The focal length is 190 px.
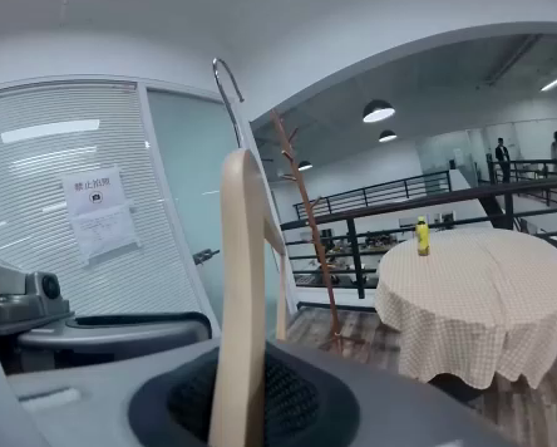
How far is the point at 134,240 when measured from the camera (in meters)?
0.899

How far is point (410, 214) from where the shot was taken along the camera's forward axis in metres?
6.352

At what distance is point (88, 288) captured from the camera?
0.637m

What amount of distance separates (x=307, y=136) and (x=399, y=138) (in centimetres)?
328.2

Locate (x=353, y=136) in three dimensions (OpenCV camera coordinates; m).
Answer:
(2.682, -3.093, 6.409)

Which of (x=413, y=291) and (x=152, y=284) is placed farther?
(x=152, y=284)

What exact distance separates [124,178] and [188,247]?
0.601 meters

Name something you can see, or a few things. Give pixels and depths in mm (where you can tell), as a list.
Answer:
- yellow bottle (422,236): 924 mm
- clothes hanger (240,298)
- round counter (481,298)
- wooden floor (551,425)
- glass wall (23,172)
- coat rack (315,229): 1118 mm

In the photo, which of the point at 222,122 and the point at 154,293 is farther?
the point at 222,122

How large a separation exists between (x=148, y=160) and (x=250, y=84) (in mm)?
1478

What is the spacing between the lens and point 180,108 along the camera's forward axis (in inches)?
51.30

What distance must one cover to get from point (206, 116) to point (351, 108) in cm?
529.9

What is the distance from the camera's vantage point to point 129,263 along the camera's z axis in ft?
2.795

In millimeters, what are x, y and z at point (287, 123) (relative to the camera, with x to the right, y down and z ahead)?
(340, -3058, 5564)

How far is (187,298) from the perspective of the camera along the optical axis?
44.09 inches

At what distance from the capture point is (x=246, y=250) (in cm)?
7.4

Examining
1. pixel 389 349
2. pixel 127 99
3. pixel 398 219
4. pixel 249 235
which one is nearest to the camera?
pixel 249 235

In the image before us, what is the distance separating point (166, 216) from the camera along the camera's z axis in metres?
1.096
